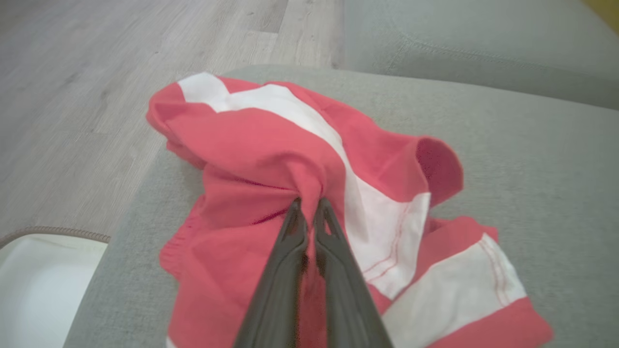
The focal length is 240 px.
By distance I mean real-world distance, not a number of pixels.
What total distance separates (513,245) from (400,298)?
10.6 cm

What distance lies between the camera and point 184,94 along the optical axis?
0.170 meters

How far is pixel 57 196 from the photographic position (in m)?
0.575

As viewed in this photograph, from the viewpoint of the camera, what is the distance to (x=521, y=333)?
0.118 m

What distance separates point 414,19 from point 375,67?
0.316 feet

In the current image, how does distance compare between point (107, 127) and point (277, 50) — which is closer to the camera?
point (107, 127)

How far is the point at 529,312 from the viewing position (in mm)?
123

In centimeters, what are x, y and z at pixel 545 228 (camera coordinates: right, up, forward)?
(17.5, -3.3, 16.8)

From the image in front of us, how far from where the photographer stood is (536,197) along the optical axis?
0.182 metres

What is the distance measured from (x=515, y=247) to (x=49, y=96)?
1206 mm

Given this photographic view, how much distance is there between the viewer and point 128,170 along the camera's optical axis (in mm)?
619

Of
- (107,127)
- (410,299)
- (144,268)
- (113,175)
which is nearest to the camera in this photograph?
(410,299)

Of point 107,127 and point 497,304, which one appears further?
point 107,127

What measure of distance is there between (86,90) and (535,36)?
47.10 inches

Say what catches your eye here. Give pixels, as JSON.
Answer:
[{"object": "garment", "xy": [252, 140]}]

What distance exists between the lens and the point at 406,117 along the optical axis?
22.9cm

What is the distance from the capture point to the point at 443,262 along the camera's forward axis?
126mm

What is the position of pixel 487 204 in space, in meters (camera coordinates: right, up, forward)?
(0.135, -0.015, 0.177)
